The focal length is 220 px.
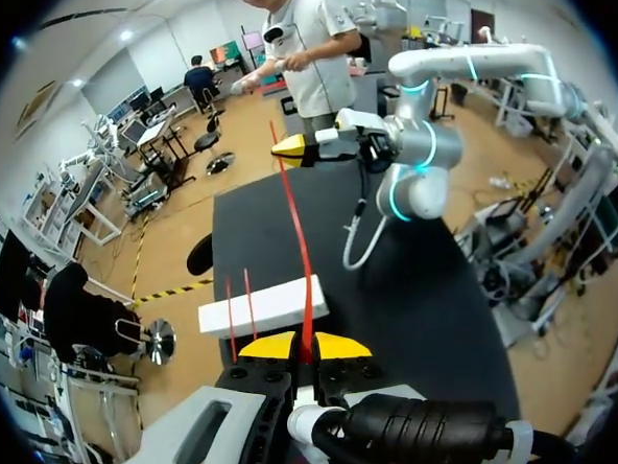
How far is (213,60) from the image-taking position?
2.98 metres

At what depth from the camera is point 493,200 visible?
1438 millimetres

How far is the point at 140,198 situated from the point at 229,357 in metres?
2.48

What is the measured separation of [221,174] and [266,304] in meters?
2.15

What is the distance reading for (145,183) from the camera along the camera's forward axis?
78.47 inches

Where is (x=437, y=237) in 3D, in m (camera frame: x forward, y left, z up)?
(0.539, -0.356, -0.014)

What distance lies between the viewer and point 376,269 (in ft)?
1.74

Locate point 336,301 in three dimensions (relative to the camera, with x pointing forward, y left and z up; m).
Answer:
(0.506, -0.066, -0.165)

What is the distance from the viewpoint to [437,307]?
44.2cm

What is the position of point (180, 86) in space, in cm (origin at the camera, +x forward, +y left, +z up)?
(336.6, 274.2, 314.5)

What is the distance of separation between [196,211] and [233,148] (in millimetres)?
982

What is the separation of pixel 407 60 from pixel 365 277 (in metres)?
0.59

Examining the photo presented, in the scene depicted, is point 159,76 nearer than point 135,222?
No

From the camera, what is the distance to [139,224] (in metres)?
2.14

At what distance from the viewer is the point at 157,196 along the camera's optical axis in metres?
2.13

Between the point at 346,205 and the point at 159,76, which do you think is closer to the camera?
the point at 346,205

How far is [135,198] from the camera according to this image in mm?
1997

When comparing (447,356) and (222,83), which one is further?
(222,83)

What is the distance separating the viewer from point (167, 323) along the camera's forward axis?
4.481ft

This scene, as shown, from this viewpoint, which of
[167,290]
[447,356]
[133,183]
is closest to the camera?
[447,356]

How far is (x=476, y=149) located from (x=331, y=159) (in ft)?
8.17

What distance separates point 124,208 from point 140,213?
287 mm

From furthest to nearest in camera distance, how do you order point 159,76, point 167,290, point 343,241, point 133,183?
point 159,76 → point 133,183 → point 167,290 → point 343,241
